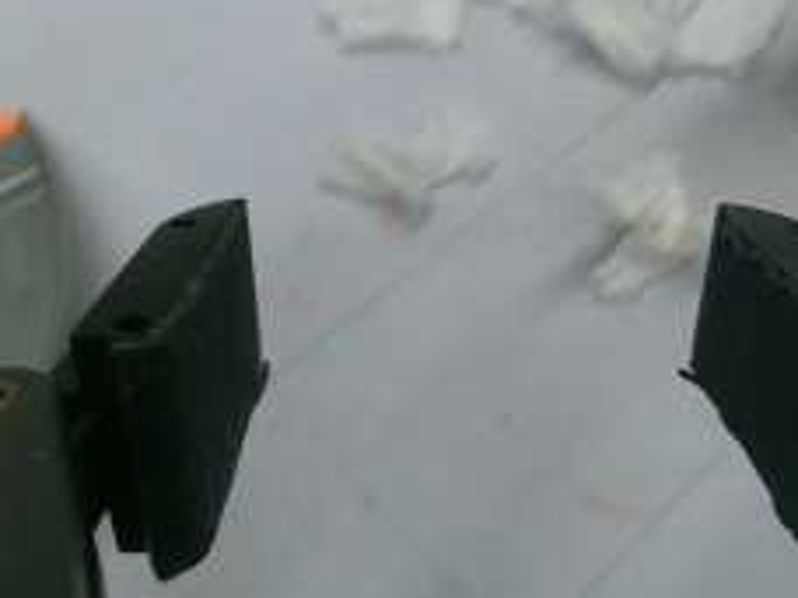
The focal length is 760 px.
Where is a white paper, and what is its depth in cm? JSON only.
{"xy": [390, 8], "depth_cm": 26.4}
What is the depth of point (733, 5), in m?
0.256
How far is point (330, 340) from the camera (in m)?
0.206
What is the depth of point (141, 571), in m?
0.179
